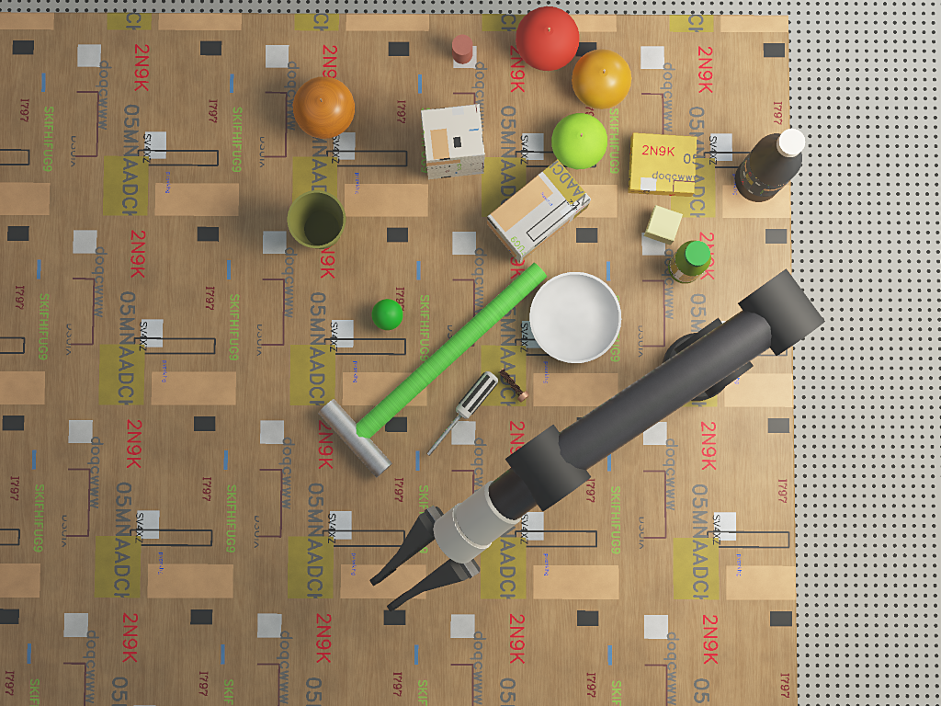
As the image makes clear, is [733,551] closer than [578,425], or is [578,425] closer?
[578,425]

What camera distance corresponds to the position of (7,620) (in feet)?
7.028

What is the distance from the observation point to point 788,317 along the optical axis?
1797mm

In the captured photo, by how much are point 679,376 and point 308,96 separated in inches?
24.92

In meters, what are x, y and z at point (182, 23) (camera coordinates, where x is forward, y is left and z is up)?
(2.209, 0.374, 0.427)

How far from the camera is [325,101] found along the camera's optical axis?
6.977ft

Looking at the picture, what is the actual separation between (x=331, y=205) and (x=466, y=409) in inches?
12.13

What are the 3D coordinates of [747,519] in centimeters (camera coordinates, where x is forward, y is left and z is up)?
(215.5, -35.1, -21.1)

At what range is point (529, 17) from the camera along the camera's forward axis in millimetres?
2146

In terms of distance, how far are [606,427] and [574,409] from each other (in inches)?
13.68

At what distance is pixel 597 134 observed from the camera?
2.136m

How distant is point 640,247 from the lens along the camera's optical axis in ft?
7.167

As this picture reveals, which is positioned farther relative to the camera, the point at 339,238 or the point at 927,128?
the point at 927,128

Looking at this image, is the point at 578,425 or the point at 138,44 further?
the point at 138,44

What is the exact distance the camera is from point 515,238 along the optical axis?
212.1 centimetres

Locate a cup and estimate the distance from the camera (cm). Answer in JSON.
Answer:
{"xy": [316, 220], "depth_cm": 218.3}

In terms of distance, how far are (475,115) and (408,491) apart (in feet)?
1.573

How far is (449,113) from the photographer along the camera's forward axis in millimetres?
2075

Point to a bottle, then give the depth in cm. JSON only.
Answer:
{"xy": [689, 261], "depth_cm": 205.8}
